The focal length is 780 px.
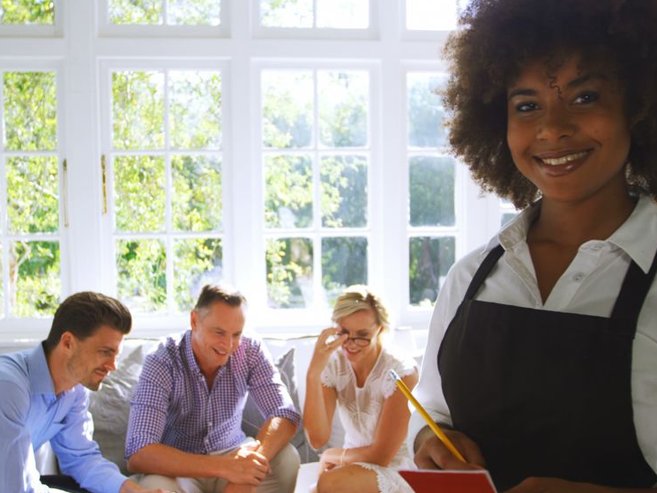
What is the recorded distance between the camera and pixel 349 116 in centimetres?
409

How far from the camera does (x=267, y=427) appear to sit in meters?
2.91

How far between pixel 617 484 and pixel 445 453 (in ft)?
0.82

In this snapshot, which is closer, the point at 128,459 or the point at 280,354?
the point at 128,459

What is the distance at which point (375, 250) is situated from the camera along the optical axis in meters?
4.14

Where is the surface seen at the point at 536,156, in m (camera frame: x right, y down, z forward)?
(0.32, -0.14, 1.20)

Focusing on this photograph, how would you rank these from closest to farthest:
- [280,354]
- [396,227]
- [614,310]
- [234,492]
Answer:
[614,310]
[234,492]
[280,354]
[396,227]

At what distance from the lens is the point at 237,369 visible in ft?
9.83

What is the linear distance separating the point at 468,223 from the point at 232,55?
59.6 inches

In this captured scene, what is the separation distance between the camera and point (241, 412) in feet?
10.0

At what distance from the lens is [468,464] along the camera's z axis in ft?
3.84

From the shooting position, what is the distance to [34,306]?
13.0 feet

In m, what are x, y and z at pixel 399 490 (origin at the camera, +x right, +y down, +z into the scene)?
(0.22, 0.75, 2.40)

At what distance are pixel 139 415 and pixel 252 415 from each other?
0.58m

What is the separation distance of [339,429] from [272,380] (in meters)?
0.38

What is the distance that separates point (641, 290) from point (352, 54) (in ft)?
10.1

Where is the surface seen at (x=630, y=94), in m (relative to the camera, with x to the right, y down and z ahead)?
(0.46, -0.23, 1.20)

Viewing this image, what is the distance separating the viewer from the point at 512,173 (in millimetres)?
1483

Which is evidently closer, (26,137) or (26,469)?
(26,469)

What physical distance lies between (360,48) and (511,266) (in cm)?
291

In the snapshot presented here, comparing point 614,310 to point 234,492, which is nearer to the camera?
point 614,310

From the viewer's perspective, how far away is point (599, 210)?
4.02 feet

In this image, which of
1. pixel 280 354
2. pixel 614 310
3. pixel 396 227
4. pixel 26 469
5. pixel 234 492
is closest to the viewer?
pixel 614 310
